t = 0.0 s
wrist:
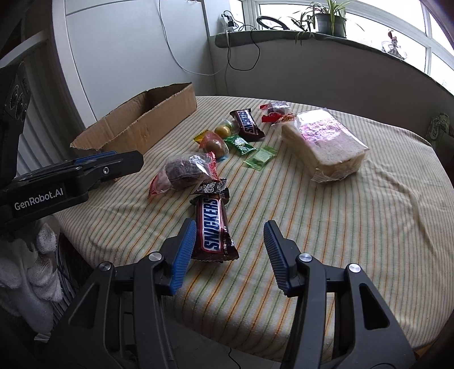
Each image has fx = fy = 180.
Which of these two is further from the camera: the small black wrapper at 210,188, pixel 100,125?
Pixel 100,125.
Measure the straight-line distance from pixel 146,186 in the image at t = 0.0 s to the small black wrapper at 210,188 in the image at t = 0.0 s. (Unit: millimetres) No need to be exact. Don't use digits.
Ninety-five millimetres.
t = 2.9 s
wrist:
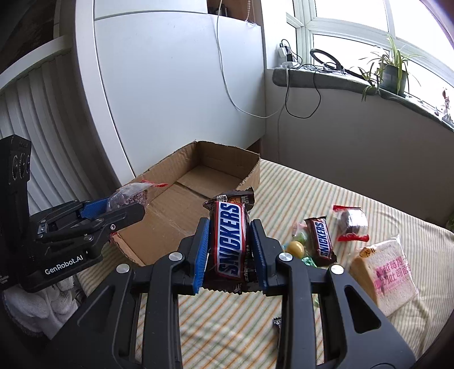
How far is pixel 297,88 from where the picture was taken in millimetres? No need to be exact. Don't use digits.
Five hundred seventy-six millimetres.
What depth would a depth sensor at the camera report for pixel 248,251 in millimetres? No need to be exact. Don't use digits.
One hundred millimetres.
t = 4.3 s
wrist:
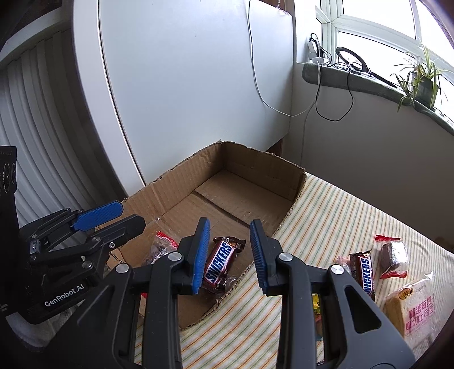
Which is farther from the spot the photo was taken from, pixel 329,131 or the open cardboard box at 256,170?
Pixel 329,131.
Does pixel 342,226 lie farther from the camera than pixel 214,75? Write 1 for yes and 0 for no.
0
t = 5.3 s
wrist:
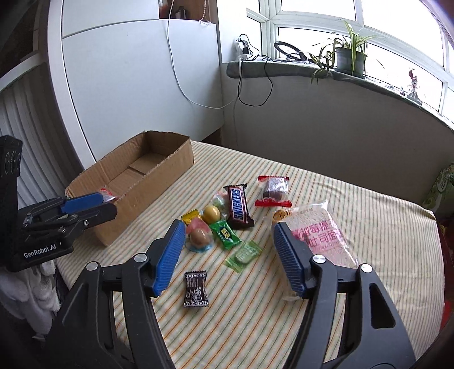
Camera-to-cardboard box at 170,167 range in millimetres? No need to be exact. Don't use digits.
Two hundred ninety-nine millimetres.
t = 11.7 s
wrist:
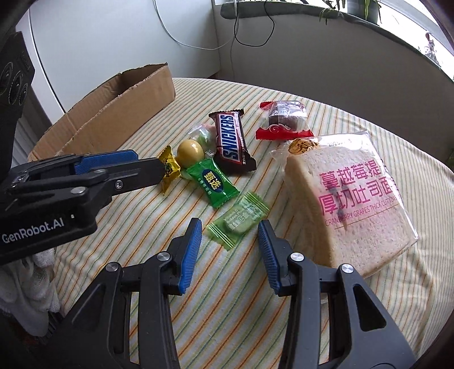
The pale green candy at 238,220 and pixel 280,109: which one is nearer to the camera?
The pale green candy at 238,220.
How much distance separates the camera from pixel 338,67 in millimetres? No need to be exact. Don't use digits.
Three hundred ninety-five millimetres.
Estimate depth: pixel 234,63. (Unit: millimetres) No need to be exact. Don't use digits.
Five hundred ninety-one millimetres.
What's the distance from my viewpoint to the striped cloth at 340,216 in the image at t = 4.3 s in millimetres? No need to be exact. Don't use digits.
Two hundred thirty-two millimetres.
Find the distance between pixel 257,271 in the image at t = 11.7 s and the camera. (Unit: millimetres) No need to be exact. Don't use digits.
One hundred three millimetres.
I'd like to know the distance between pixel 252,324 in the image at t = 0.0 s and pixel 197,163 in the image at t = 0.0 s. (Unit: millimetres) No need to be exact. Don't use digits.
One hundred sixty-six millimetres.
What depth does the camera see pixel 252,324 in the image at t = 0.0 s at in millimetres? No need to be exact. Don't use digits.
Ninety-three millimetres.
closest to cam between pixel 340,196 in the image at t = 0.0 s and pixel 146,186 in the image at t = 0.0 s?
Pixel 340,196 in the image at t = 0.0 s.
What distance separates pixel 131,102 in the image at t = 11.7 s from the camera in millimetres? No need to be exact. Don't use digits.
One hundred eighty-one millimetres.
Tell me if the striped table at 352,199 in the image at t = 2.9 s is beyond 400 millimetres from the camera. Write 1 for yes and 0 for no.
0
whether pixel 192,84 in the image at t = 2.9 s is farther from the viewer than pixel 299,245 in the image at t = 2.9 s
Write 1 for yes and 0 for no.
1
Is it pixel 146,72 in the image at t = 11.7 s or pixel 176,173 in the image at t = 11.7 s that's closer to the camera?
Pixel 176,173 in the image at t = 11.7 s.
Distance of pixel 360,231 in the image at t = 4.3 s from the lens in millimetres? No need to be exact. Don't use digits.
Two hundred three millimetres.
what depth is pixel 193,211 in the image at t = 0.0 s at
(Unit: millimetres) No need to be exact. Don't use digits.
One hundred seventy-three millimetres.
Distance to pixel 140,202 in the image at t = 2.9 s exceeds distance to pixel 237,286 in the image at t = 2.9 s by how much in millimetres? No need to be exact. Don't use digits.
Fifty-four millimetres.
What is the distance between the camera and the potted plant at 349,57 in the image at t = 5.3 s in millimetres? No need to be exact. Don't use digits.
Three hundred eighty-five millimetres.
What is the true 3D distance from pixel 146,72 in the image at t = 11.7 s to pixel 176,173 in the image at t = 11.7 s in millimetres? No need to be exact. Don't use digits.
Two hundred thirty-five millimetres.
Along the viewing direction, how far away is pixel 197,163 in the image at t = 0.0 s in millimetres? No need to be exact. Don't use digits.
One hundred ninety-two millimetres.
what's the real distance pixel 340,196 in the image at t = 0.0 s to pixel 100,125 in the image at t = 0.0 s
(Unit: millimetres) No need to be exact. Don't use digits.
Four hundred forty-eight millimetres.
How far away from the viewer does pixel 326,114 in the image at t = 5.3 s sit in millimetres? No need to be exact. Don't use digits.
Five hundred forty-six millimetres.
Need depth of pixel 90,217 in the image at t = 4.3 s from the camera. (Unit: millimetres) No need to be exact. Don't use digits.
One hundred twenty-nine millimetres.
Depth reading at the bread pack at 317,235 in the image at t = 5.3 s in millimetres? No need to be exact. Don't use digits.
One hundred seventy-seven millimetres.
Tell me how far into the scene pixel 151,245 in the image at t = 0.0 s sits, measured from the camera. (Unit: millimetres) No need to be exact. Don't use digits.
One hundred forty-eight millimetres.
